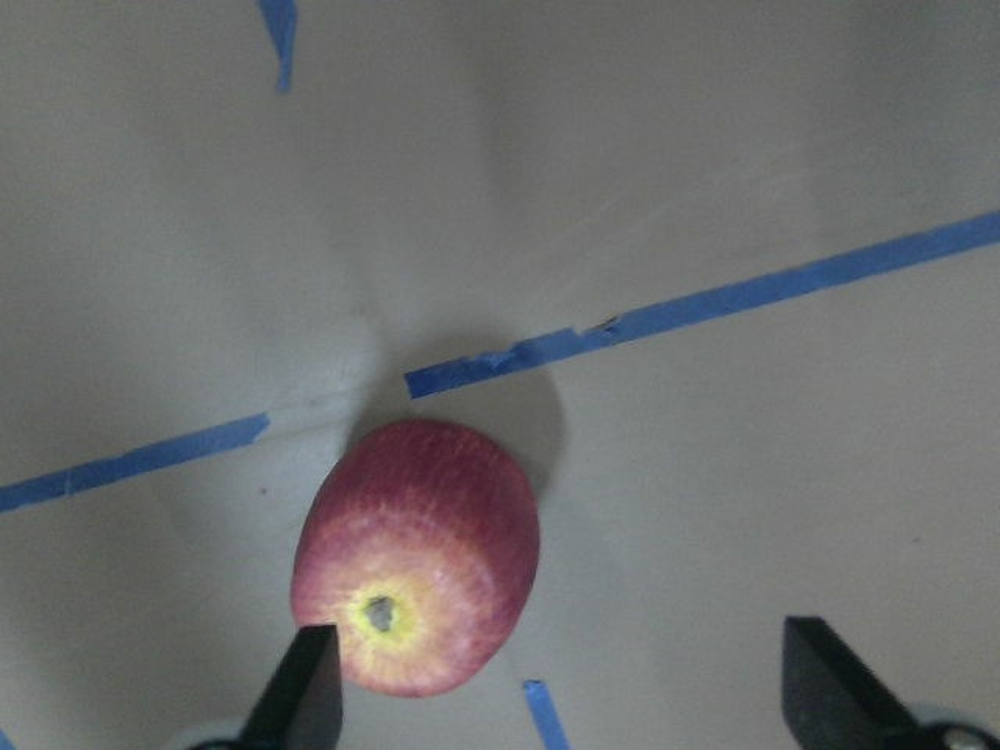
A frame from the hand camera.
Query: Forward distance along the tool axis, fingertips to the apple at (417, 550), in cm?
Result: 3.5cm
